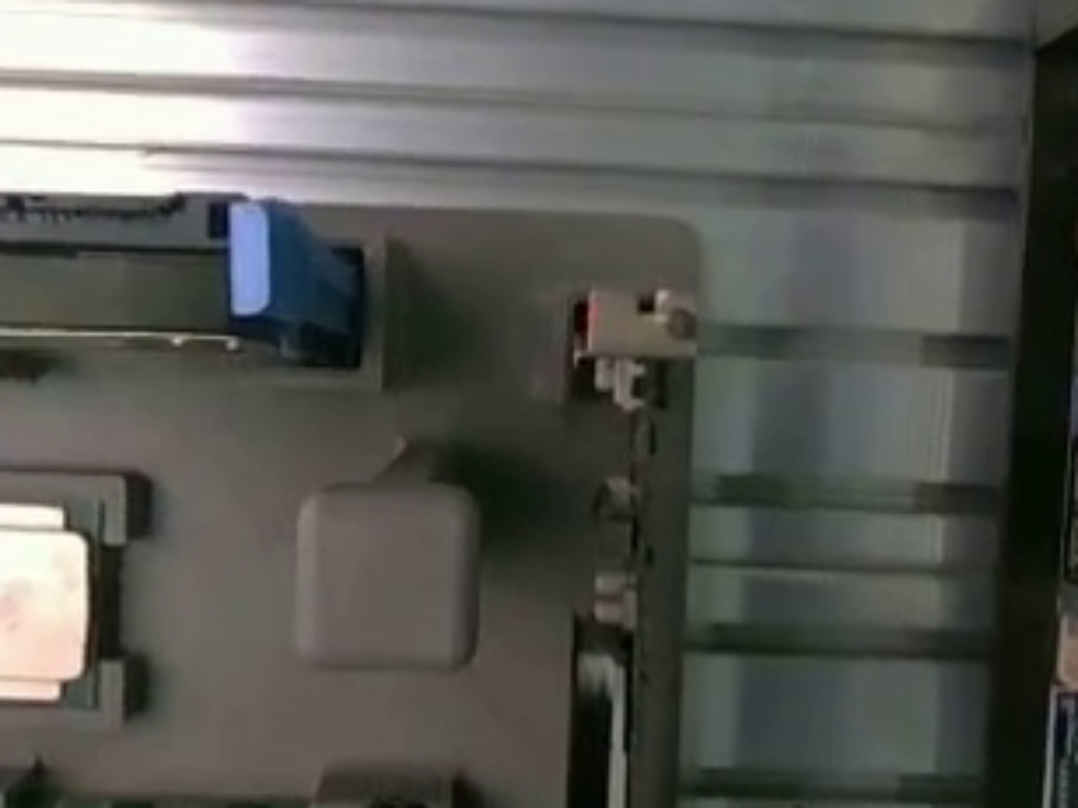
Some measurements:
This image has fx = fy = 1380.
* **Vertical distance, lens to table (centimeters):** 36.5
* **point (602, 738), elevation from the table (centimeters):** 8.1
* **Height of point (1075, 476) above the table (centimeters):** 1.9
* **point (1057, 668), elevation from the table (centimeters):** 1.7
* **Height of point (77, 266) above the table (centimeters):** 15.6
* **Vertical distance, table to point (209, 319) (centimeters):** 15.7
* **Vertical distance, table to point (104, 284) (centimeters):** 15.6
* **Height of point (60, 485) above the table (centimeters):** 1.8
